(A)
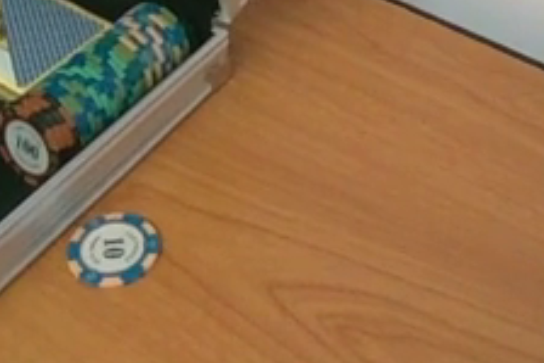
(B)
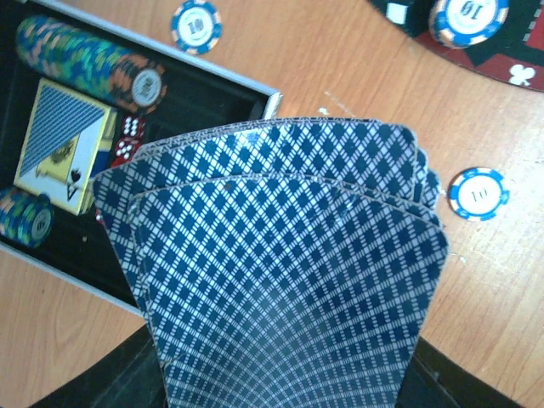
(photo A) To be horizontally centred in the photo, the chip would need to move right.
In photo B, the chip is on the right.
